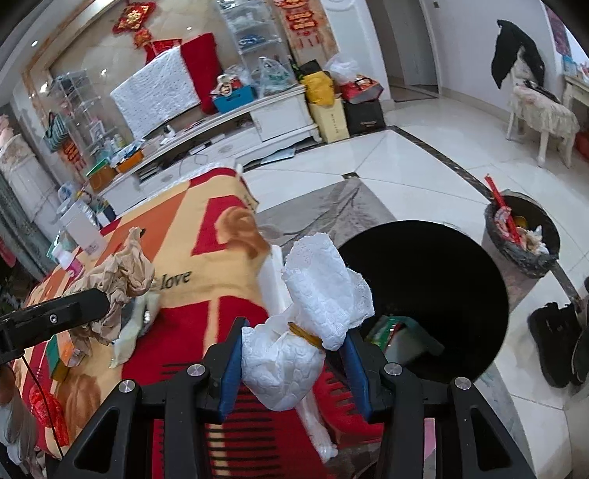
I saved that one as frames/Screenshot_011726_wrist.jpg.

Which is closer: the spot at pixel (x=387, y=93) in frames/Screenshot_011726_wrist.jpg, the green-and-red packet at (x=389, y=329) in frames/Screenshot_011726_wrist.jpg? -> The green-and-red packet at (x=389, y=329) in frames/Screenshot_011726_wrist.jpg
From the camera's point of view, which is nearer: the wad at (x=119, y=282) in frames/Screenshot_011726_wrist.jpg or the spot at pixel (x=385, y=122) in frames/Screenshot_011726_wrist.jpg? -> The wad at (x=119, y=282) in frames/Screenshot_011726_wrist.jpg
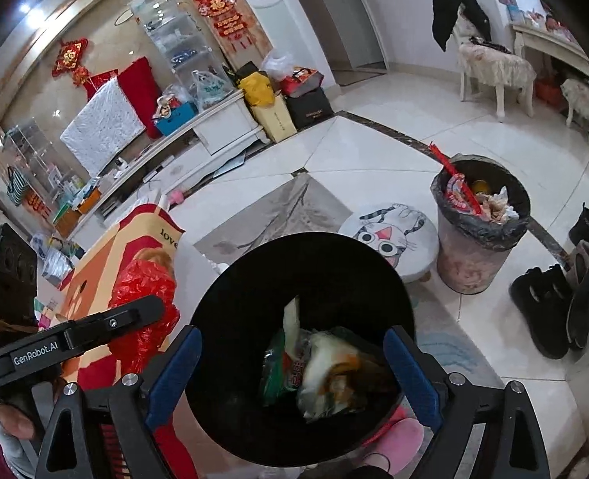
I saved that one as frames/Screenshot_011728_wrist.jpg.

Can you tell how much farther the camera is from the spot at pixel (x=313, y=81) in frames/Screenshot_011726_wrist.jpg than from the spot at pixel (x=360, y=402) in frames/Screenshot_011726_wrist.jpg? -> 53.9 in
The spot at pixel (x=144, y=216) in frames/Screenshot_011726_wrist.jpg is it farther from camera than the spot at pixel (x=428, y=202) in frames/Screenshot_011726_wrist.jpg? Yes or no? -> No
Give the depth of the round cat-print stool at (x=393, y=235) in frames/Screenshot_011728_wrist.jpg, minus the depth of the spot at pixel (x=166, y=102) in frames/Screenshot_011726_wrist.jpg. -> -41.8 in
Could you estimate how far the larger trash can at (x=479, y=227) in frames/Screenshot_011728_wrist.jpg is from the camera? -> 14.0 in
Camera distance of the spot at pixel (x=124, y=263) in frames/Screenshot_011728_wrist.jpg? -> 13.0 in
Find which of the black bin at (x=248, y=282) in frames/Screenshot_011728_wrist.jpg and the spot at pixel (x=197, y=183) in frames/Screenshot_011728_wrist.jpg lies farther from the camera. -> The spot at pixel (x=197, y=183) in frames/Screenshot_011728_wrist.jpg
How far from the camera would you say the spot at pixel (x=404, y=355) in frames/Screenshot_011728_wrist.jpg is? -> 3.3 in
